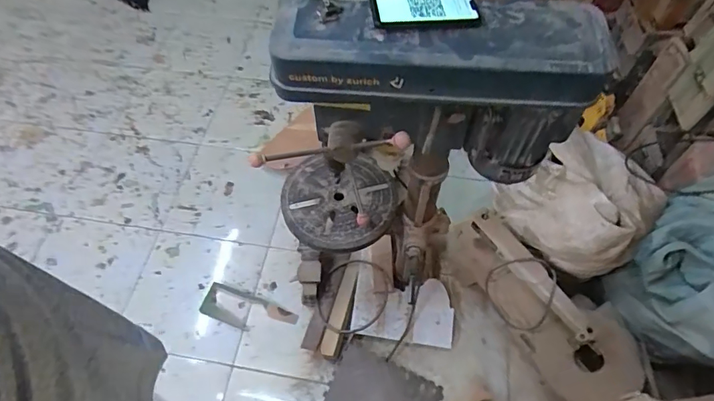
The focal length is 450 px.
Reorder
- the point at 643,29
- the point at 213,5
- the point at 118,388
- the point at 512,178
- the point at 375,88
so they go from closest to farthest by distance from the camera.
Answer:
the point at 118,388, the point at 375,88, the point at 512,178, the point at 643,29, the point at 213,5

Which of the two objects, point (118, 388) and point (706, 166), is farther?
point (706, 166)

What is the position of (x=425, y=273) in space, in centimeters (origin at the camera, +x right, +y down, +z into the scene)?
(21.5, 23.2, 142.4)

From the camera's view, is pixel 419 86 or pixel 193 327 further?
pixel 193 327

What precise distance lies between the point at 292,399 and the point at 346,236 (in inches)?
21.55

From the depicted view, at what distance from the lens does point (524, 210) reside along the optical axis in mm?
1303

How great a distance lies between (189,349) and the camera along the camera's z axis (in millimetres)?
1330

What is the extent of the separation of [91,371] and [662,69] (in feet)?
5.87

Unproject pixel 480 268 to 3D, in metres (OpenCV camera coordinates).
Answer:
(0.389, 0.214, 1.421)

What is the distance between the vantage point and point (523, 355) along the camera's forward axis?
1.32 metres

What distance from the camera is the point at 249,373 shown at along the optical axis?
1291 millimetres

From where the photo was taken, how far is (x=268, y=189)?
1590mm

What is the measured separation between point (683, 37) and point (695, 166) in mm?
417

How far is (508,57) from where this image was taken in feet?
2.12

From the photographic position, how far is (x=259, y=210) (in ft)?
5.11

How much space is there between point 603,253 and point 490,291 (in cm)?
33.0

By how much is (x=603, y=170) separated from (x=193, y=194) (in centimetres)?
130.8

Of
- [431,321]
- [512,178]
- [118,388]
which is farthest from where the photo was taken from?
[431,321]

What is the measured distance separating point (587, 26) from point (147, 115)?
1.59m

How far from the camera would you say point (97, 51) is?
6.137ft

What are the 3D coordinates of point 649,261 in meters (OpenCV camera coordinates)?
(0.711, 0.149, 1.112)

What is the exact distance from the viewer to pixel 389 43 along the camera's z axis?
25.59 inches

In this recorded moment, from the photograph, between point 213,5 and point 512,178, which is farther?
point 213,5
